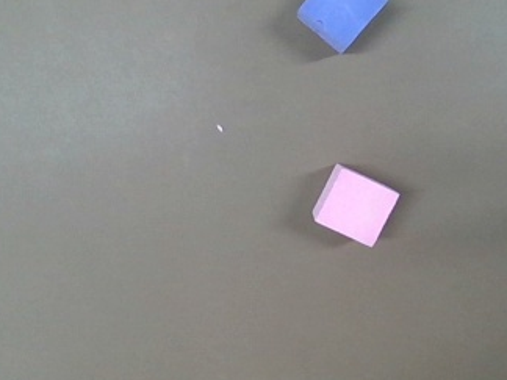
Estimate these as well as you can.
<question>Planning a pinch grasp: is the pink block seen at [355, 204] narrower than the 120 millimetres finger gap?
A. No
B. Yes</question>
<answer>B</answer>
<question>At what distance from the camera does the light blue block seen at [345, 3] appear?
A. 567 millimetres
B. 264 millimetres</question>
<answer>A</answer>
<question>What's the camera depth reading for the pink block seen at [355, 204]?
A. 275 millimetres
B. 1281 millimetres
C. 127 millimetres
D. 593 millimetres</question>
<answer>D</answer>
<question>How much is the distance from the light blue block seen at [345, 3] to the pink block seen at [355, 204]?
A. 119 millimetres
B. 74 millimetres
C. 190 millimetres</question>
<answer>C</answer>
